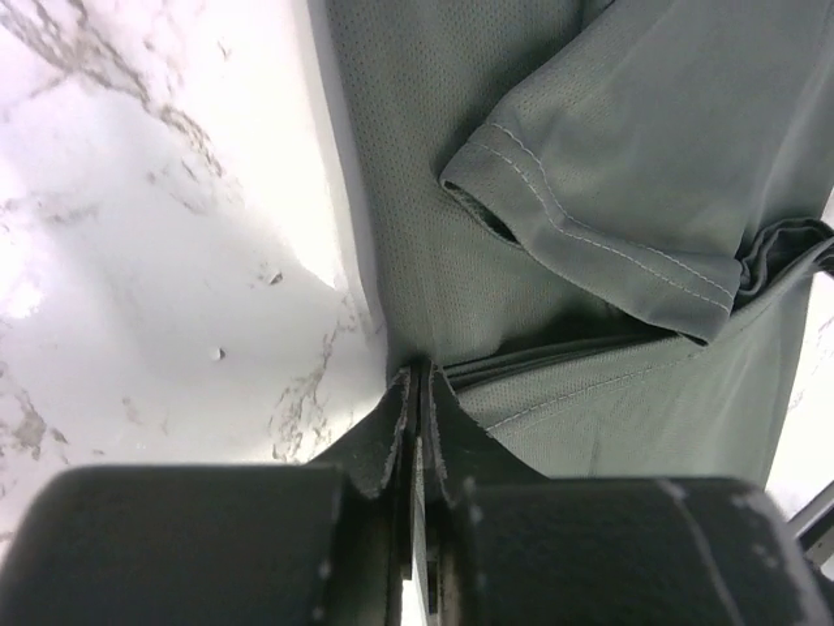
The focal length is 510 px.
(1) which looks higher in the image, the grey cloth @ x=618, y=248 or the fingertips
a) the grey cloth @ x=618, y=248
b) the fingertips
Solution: a
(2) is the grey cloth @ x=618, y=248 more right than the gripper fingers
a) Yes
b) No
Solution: a
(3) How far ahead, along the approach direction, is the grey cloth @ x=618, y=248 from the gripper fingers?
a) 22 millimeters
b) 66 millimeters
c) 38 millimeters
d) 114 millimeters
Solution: c
